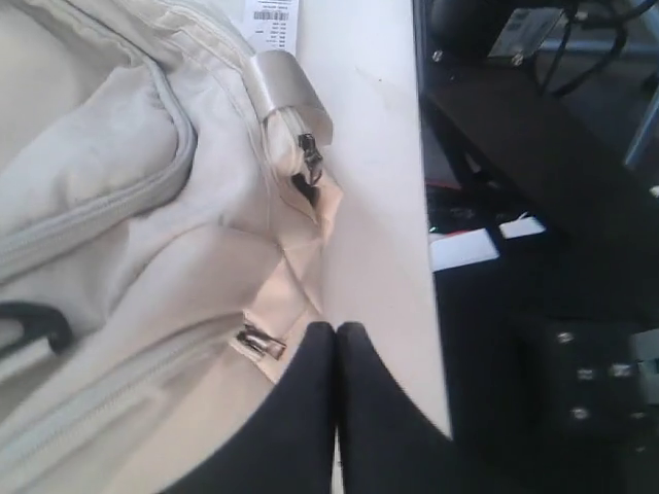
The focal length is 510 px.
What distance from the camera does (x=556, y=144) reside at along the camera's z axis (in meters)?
0.463

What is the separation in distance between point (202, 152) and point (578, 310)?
0.319 meters

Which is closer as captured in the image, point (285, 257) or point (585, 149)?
point (285, 257)

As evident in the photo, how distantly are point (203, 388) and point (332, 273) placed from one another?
124 mm

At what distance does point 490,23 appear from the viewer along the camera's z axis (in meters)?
0.421

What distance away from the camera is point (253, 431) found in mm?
74

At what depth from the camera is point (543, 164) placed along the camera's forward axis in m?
0.457

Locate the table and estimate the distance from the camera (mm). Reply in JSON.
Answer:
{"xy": [381, 206], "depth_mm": 398}

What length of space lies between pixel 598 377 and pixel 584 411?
0.025 metres

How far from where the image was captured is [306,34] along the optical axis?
460 millimetres

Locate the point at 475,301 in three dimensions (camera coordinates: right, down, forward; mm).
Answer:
(118, 62, 408)

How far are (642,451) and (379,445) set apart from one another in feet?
1.225

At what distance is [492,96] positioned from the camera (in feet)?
1.514

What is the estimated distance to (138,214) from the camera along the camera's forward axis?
28.2 centimetres

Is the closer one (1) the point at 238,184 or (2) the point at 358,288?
(1) the point at 238,184

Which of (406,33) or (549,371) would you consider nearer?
(549,371)

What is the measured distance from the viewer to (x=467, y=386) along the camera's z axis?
37.4 centimetres

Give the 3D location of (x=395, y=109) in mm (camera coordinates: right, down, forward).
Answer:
(58, -98, 431)
